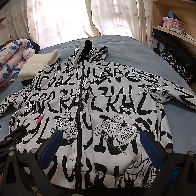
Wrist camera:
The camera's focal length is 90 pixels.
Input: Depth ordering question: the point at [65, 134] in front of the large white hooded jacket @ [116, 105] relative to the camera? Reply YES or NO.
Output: YES
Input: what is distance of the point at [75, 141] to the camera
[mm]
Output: 210mm
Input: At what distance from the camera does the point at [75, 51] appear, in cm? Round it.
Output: 52cm
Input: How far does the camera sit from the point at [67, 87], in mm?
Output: 405mm
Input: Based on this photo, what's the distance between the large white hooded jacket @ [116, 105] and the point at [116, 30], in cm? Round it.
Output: 127cm
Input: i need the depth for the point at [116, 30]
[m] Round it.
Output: 1.06m
